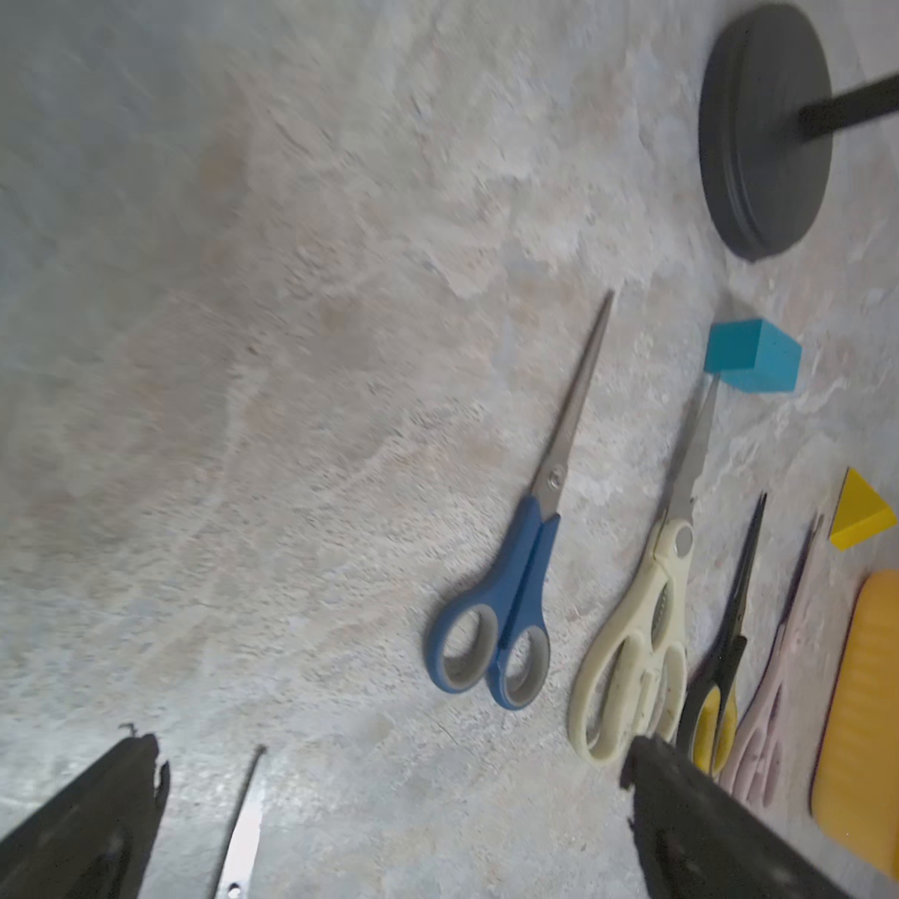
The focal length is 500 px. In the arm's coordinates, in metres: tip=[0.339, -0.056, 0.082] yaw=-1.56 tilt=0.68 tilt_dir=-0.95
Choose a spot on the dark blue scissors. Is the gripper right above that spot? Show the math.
Dark blue scissors: at (503, 601)
Spot straight below the gripper: (269, 625)
Gap right in the picture ≈ 0.089 m
Gap up in the picture ≈ -0.008 m, after correcting for the viewing angle (in raw pixels, the point is above the landing spot)
Picture right, in the arm's axes = (cos(yaw), sin(yaw)) = (cos(-1.56), sin(-1.56)) = (0.011, -1.000)
Picture up, in the arm's axes = (-sin(yaw), cos(yaw)) = (1.000, 0.011)
Move = gap right · picture right + gap up · picture up = 0.089 · (0.011, -1.000) + (-0.008) · (1.000, 0.011) = (-0.007, -0.089) m
New position = tip + move = (0.339, -0.056) + (-0.007, -0.089) = (0.332, -0.145) m
Distance to move = √((-0.007)² + (-0.089)²) = 0.089 m
Lined up (within 0.02 m)? 0.089 ≥ 0.02, so no
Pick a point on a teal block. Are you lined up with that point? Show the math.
Teal block: at (753, 353)
Spot straight below the gripper: (269, 625)
Gap right in the picture ≈ 0.239 m
Gap up in the picture ≈ 0.088 m
Picture right, in the arm's axes = (cos(yaw), sin(yaw)) = (cos(-1.56), sin(-1.56)) = (0.011, -1.000)
Picture up, in the arm's axes = (-sin(yaw), cos(yaw)) = (1.000, 0.011)
Move = gap right · picture right + gap up · picture up = 0.239 · (0.011, -1.000) + 0.088 · (1.000, 0.011) = (0.091, -0.238) m
New position = tip + move = (0.339, -0.056) + (0.091, -0.238) = (0.430, -0.294) m
Distance to move = √(0.091² + (-0.238)²) = 0.255 m
Lined up (within 0.02 m)? 0.255 ≥ 0.02, so no
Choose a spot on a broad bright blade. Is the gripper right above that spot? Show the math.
Broad bright blade: at (693, 463)
Spot straight below the gripper: (269, 625)
Gap right in the picture ≈ 0.222 m
Gap up in the picture ≈ 0.037 m
Picture right, in the arm's axes = (cos(yaw), sin(yaw)) = (cos(-1.56), sin(-1.56)) = (0.011, -1.000)
Picture up, in the arm's axes = (-sin(yaw), cos(yaw)) = (1.000, 0.011)
Move = gap right · picture right + gap up · picture up = 0.222 · (0.011, -1.000) + 0.037 · (1.000, 0.011) = (0.039, -0.222) m
New position = tip + move = (0.339, -0.056) + (0.039, -0.222) = (0.378, -0.278) m
Distance to move = √(0.039² + (-0.222)²) = 0.225 m
Lined up (within 0.02 m)? 0.225 ≥ 0.02, so no
